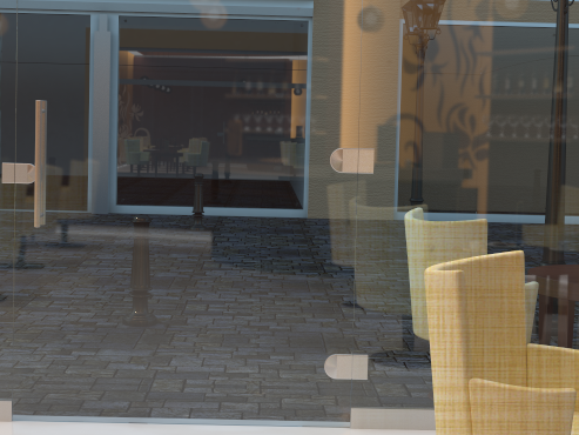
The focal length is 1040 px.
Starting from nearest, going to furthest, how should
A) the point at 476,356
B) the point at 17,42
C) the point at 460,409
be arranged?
the point at 460,409
the point at 476,356
the point at 17,42

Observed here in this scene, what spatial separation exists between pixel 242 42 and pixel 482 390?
2304 millimetres

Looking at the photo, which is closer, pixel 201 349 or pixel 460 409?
pixel 460 409

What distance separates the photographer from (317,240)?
5028 mm

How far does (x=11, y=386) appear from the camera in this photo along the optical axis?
505 centimetres

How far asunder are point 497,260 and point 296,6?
174 cm

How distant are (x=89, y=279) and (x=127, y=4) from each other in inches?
52.2

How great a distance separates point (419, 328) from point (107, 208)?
1.61 metres

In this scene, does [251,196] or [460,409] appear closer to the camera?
[460,409]

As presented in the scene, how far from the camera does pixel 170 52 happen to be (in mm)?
4929

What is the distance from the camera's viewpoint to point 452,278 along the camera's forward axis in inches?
130

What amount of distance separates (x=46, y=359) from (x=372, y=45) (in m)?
2.18

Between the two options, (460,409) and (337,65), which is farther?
(337,65)

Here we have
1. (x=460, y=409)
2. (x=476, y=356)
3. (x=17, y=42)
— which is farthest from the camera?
(x=17, y=42)

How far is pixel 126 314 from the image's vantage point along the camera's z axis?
503 cm

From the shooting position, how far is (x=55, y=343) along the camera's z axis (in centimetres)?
504

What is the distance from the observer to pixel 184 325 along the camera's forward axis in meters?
5.05

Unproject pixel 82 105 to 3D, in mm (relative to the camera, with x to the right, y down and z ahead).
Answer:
(-986, -535, 4940)

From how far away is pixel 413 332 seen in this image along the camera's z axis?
5079 millimetres

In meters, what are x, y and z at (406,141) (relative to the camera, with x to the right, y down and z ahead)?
(0.56, -0.36, 5.00)

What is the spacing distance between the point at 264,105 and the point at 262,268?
79cm

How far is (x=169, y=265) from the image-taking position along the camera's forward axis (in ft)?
16.5

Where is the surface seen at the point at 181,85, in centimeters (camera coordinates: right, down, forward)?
(-52, -63, 495)
